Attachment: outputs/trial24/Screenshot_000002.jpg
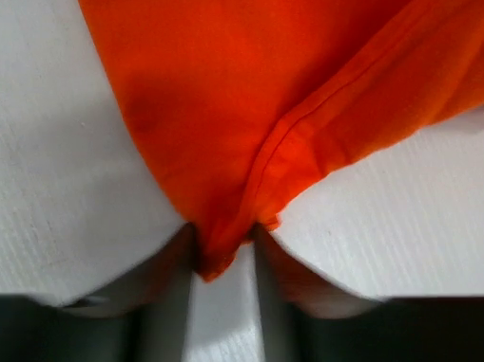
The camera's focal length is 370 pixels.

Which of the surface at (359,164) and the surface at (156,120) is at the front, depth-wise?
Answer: I'd say the surface at (156,120).
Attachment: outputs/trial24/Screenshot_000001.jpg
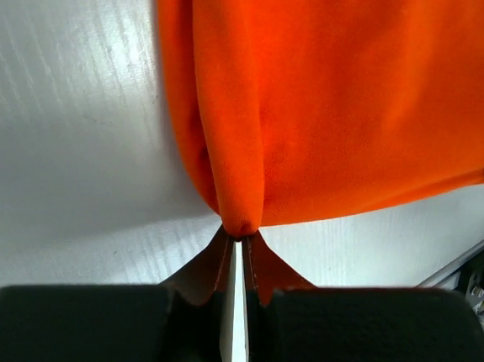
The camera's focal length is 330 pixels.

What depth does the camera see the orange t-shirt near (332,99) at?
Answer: I'd estimate 13.2 centimetres.
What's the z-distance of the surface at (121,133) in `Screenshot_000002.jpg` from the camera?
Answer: It's about 14.7 centimetres away.
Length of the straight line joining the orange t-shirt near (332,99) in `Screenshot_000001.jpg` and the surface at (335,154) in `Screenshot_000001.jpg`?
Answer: Close to 2.3 centimetres.
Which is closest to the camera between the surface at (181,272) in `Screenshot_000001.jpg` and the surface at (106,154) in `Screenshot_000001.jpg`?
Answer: The surface at (181,272) in `Screenshot_000001.jpg`, I think.
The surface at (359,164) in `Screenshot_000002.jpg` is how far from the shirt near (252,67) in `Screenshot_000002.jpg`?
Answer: Close to 6.5 centimetres.
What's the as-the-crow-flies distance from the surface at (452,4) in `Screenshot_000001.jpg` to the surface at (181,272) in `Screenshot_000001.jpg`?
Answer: Looks like 16.5 centimetres.
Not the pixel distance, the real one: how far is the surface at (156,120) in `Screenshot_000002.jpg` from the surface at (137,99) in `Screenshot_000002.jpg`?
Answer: roughly 1.1 centimetres
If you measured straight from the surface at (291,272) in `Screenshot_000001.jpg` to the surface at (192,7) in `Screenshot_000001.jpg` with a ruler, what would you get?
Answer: Around 8.4 centimetres, point to point.
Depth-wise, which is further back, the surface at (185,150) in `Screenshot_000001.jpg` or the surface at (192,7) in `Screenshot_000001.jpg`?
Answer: It would be the surface at (185,150) in `Screenshot_000001.jpg`.
